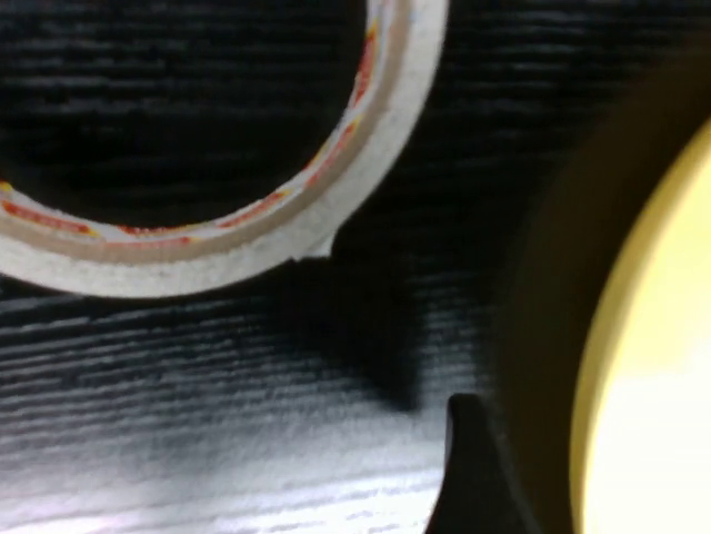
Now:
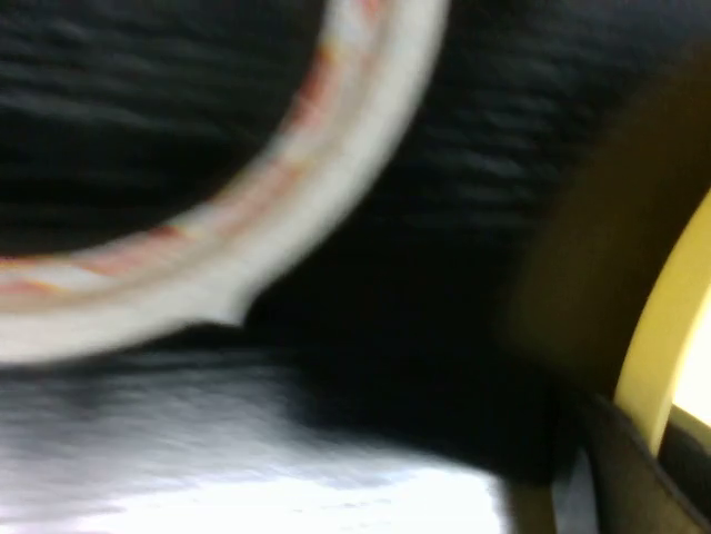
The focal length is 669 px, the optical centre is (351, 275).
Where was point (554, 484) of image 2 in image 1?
on the gripper
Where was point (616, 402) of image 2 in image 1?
on the gripper
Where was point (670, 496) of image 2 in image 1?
on the gripper
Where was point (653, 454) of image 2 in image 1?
on the gripper
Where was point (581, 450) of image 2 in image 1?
on the gripper
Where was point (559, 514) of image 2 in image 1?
on the gripper
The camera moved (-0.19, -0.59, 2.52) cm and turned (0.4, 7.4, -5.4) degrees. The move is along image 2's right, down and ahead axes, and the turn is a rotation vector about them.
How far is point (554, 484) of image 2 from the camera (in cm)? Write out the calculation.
Match in image 1: it moves with the camera, so can't triangulate
Estimated depth ≈ 11.5 cm
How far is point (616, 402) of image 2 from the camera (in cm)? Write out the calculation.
Match in image 1: it moves with the camera, so can't triangulate
Estimated depth ≈ 10.7 cm
